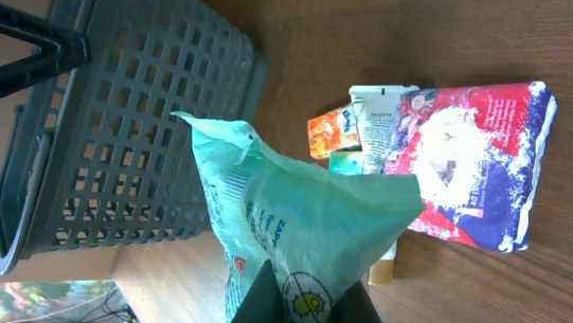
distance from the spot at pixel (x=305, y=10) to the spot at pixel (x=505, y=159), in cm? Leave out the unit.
40.7
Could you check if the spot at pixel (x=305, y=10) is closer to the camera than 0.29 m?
No.
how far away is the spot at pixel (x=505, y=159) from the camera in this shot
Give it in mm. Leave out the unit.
251
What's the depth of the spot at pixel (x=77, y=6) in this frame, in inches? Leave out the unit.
22.1
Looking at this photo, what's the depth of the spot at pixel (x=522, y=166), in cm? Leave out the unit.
24.7
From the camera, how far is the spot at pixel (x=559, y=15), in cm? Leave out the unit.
29.2
